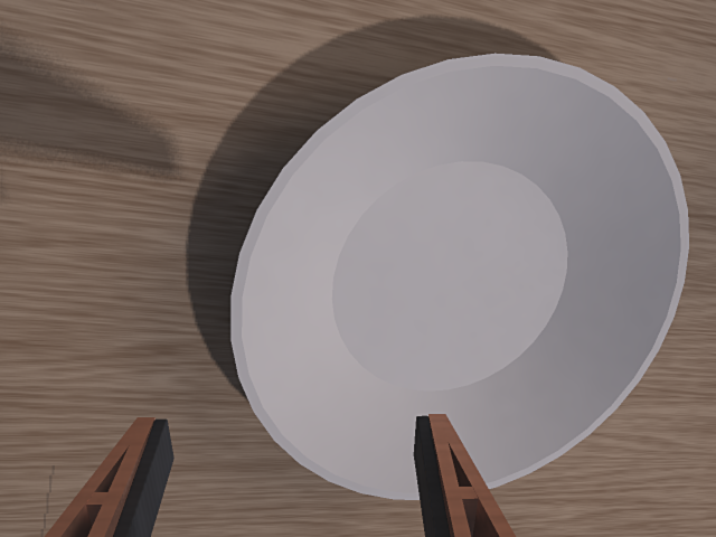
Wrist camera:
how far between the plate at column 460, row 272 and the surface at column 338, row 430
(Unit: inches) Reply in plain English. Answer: Somewhere around 2.5 inches.
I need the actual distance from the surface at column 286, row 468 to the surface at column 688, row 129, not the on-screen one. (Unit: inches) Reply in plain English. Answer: It comes to 7.0 inches.
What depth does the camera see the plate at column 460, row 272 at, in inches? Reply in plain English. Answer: 8.0 inches from the camera.
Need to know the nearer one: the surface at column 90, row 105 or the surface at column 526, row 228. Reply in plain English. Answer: The surface at column 90, row 105 is closest.
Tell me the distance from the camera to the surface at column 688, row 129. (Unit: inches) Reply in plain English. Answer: Somewhere near 8.2 inches.
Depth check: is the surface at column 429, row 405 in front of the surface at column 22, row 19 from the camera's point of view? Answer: no
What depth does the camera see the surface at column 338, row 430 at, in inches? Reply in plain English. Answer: Around 8.0 inches.
